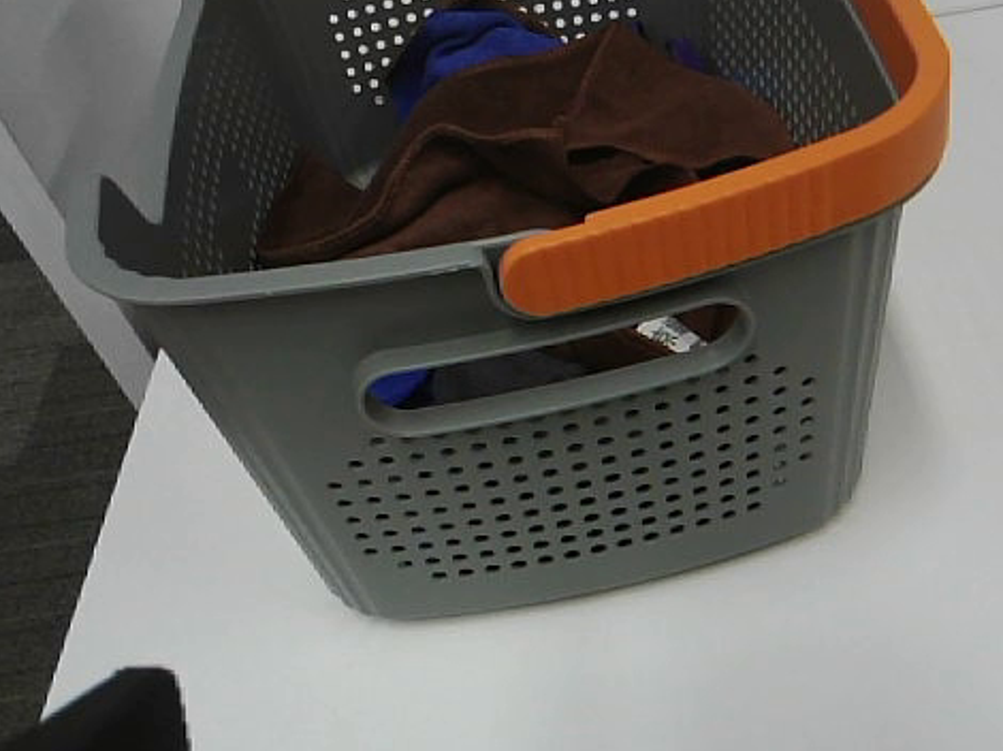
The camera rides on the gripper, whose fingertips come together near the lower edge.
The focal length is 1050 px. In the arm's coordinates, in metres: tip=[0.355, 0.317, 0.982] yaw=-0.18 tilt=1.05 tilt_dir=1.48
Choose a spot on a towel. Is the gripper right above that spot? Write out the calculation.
Towel: pixel (555, 148)
Spot straight below the gripper: below the image
Error right in the image ~ -0.034 m
Error up in the image ~ 0.327 m
Image right, in the arm's axes = (cos(yaw), sin(yaw)) = (cos(-0.18), sin(-0.18)) = (0.984, -0.179)
Image up, in the arm's axes = (-sin(yaw), cos(yaw)) = (0.179, 0.984)
Move = error right * image right + error up * image up = -0.034 * (0.984, -0.179) + 0.327 * (0.179, 0.984) = (0.025, 0.328) m
New position = tip + move = (0.355, 0.317) + (0.025, 0.328) = (0.380, 0.645) m
Length of the move = sqrt(0.025**2 + 0.328**2) = 0.329 m
Lined up (within 0.02 m)? 0.329 >= 0.02, so no
